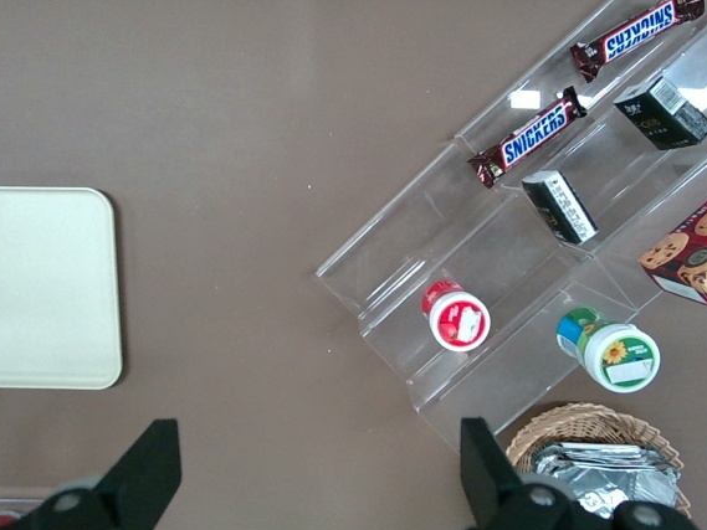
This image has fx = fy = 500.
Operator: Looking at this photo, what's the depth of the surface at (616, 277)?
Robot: 52.2 centimeters
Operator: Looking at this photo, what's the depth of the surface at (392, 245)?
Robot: 60.1 centimeters
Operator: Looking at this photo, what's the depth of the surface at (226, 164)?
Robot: 59.3 centimeters
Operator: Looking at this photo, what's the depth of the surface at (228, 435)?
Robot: 65.2 centimeters
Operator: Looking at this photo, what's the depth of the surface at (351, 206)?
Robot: 59.8 centimeters
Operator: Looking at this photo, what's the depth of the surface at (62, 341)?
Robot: 63.6 centimeters
